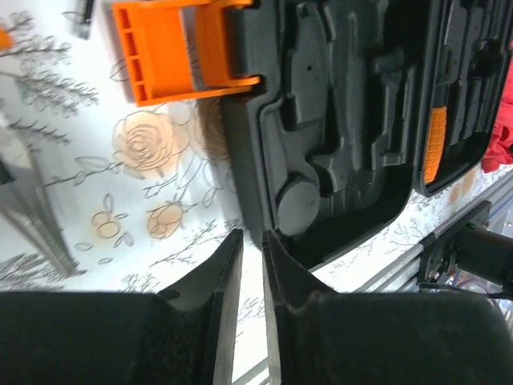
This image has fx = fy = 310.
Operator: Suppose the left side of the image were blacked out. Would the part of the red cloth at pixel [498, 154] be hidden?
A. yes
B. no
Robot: B
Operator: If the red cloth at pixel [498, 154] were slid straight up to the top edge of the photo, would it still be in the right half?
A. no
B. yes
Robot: B
